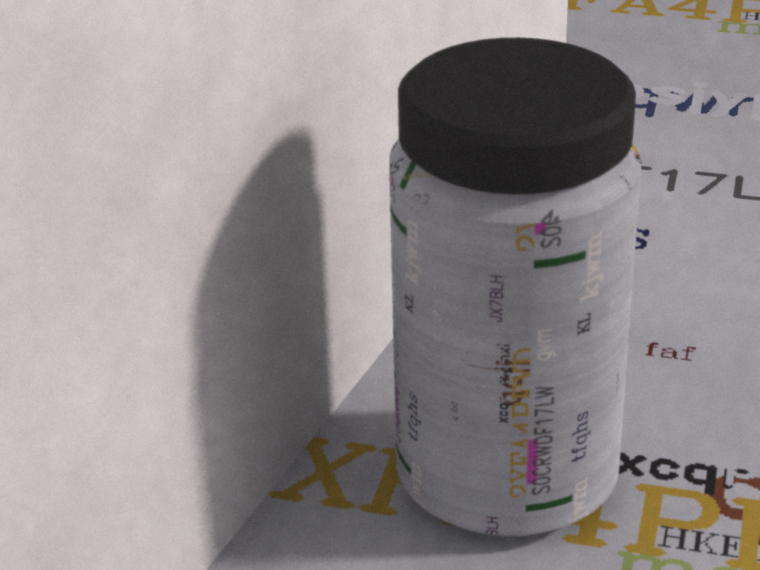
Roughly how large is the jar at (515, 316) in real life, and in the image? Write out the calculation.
Actual span ~ 12.6 cm
Edge pixels: (515, 37), (515, 536)
Span in the image = 536 - 37 = 499 px
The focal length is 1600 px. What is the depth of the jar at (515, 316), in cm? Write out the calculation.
Distance from the camera = focal length * actual span / span in the image = 1600 * 12.6 / 499 = 40.4 cm
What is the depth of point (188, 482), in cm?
39.0
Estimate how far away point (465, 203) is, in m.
0.362
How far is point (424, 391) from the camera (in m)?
0.397
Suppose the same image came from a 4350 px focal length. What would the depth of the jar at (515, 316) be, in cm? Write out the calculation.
Distance from the camera = focal length * actual span / span in the image = 4350 * 12.6 / 499 = 109.8 cm
